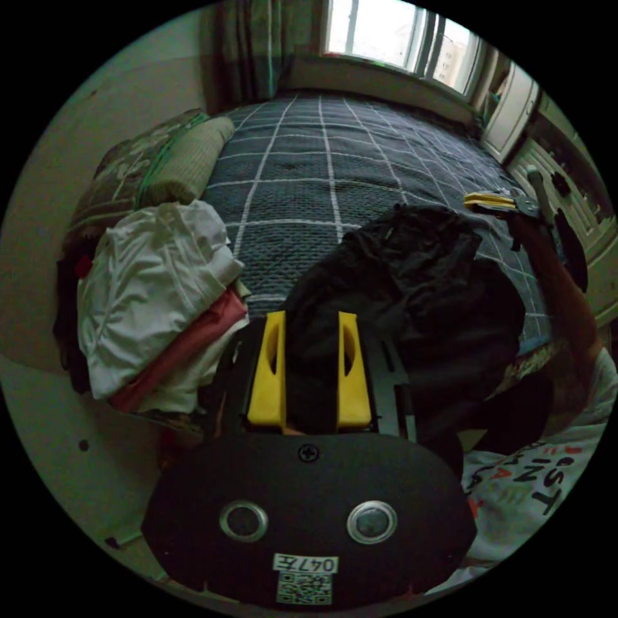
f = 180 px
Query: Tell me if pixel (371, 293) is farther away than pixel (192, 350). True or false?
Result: true
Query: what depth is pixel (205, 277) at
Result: 19.0 cm
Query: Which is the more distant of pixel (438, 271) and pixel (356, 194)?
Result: pixel (356, 194)
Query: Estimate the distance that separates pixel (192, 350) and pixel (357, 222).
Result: 35.8 cm
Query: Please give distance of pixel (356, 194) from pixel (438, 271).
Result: 25.6 cm
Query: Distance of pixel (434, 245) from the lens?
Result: 29.7 cm
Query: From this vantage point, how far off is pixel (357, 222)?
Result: 33.1 cm
